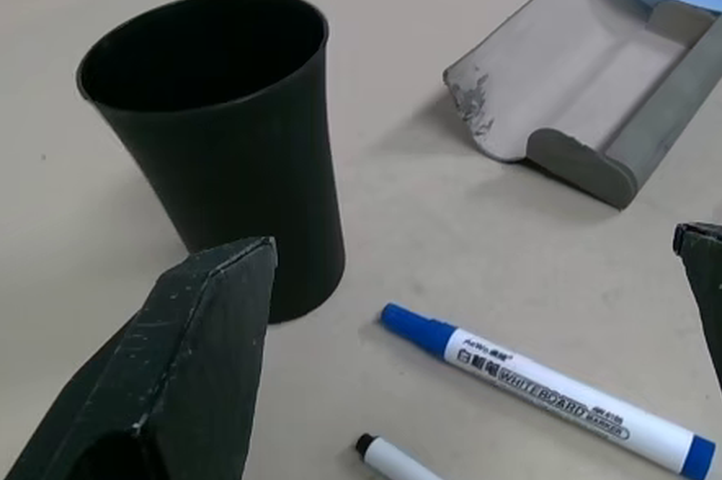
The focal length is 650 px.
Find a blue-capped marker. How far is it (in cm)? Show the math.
Location: (660, 440)
Endpoints: (382, 311), (709, 464)
Size in the image = √((709 − 382)² + (464 − 311)²) = 361 px
Physical size ≈ 12.2 cm
Distance = focal length × physical size ÷ size in the image = 650 × 12.2 ÷ 361 = 22.0 cm
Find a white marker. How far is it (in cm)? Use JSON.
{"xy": [384, 456], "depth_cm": 20.8}
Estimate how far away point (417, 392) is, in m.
0.236
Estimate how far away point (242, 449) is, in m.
0.083
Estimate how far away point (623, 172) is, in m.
0.281
